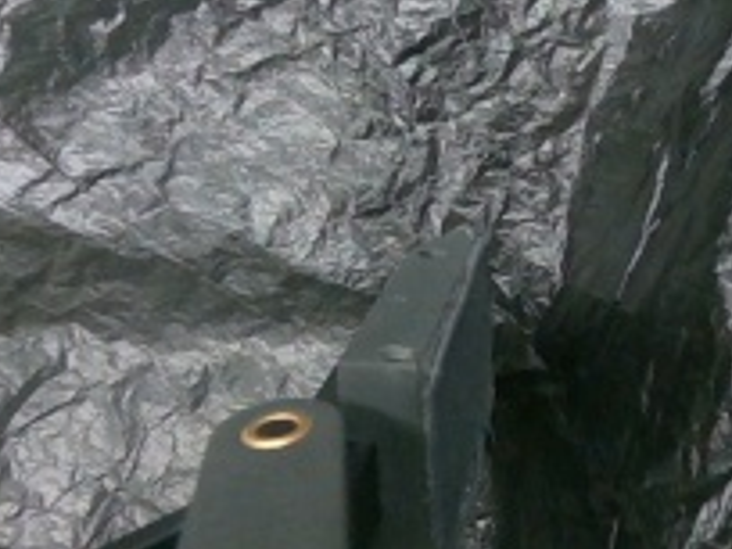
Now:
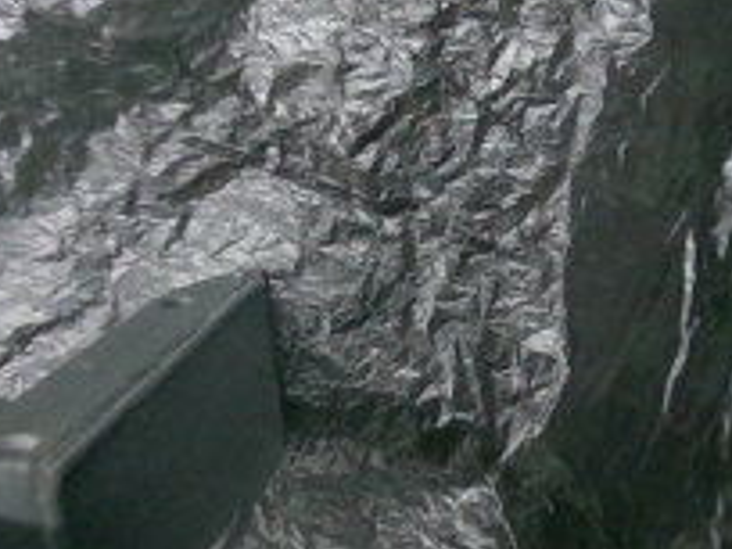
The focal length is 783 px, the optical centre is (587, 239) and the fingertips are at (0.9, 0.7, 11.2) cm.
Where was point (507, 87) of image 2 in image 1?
[541, 27]
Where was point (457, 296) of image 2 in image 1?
[471, 203]
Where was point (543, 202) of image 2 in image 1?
[559, 134]
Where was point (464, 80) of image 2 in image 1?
[504, 15]
